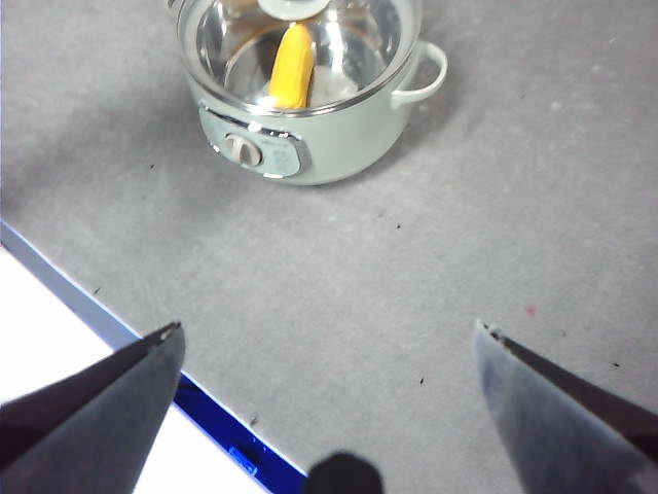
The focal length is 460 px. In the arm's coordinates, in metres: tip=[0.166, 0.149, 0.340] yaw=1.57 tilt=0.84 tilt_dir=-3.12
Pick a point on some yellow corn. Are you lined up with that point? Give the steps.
Yellow corn: at (293, 64)
Where the gripper would land if lowered vertically: (339, 434)
Error right in the image ≈ -0.053 m
Error up in the image ≈ 0.367 m
Image right, in the arm's axes = (cos(yaw), sin(yaw)) = (cos(1.57), sin(1.57)) = (0.001, 1.000)
Image up, in the arm's axes = (-sin(yaw), cos(yaw)) = (-1.000, 0.001)
Move = error right · image right + error up · image up = -0.053 · (0.001, 1.000) + 0.367 · (-1.000, 0.001) = (-0.367, -0.053) m
New position = tip + move = (0.166, 0.149) + (-0.367, -0.053) = (-0.201, 0.096) m
Length of the move = √((-0.367)² + (-0.053)²) = 0.371 m
Lined up (within 0.02 m)? 0.371 ≥ 0.02, so no
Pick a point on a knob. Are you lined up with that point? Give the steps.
Knob: at (245, 153)
Where the gripper would land if lowered vertically: (339, 434)
Error right in the image ≈ -0.095 m
Error up in the image ≈ 0.249 m
Image right, in the arm's axes = (cos(yaw), sin(yaw)) = (cos(1.57), sin(1.57)) = (0.001, 1.000)
Image up, in the arm's axes = (-sin(yaw), cos(yaw)) = (-1.000, 0.001)
Move = error right · image right + error up · image up = -0.095 · (0.001, 1.000) + 0.249 · (-1.000, 0.001) = (-0.249, -0.095) m
New position = tip + move = (0.166, 0.149) + (-0.249, -0.095) = (-0.083, 0.054) m
Length of the move = √((-0.249)² + (-0.095)²) = 0.267 m
Lined up (within 0.02 m)? 0.267 ≥ 0.02, so no
